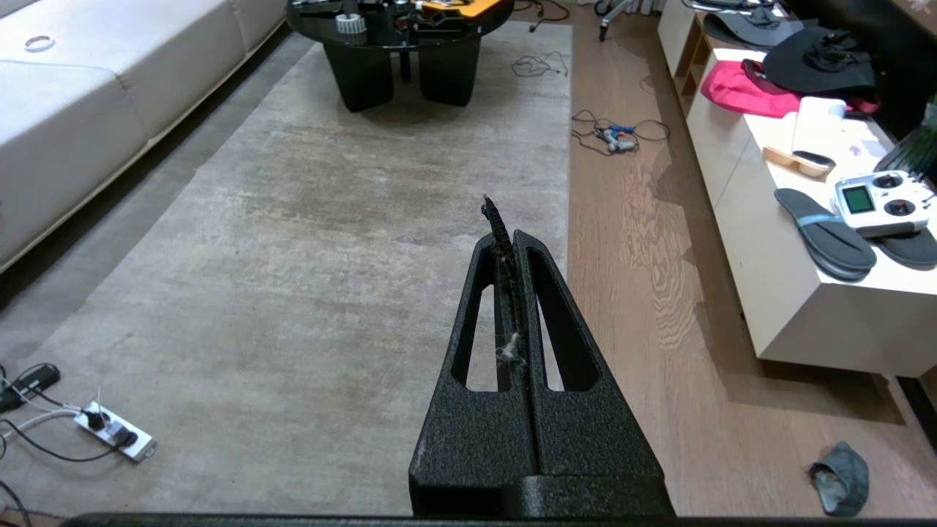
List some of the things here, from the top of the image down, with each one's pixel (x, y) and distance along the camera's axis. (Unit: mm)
white cabinet: [676, 20]; 2285 mm
white ring: [345, 23]; 1723 mm
black cap: [738, 28]; 1778 mm
white ring: [37, 44]; 1648 mm
black round table: [448, 57]; 2044 mm
black cap: [812, 60]; 1491 mm
red cap: [728, 86]; 1432 mm
white sofa: [88, 88]; 1471 mm
white remote controller: [878, 204]; 1042 mm
grey flip flop: [835, 247]; 991 mm
grey flip flop: [918, 250]; 1002 mm
white cabinet: [795, 312]; 1050 mm
white power strip: [144, 447]; 1096 mm

